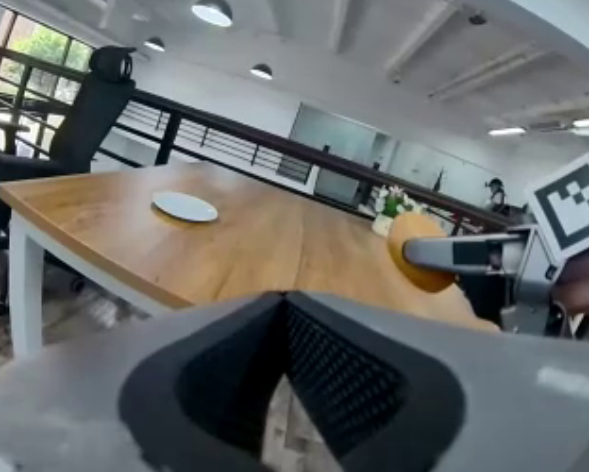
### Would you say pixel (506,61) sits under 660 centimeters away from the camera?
Yep

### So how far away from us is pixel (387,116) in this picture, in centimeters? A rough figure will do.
610 centimeters

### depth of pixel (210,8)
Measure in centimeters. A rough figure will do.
231 centimeters

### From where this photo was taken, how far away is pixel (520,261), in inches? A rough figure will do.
8 inches

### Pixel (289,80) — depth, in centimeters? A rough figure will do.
586 centimeters

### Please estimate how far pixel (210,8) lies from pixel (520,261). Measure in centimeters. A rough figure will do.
338 centimeters

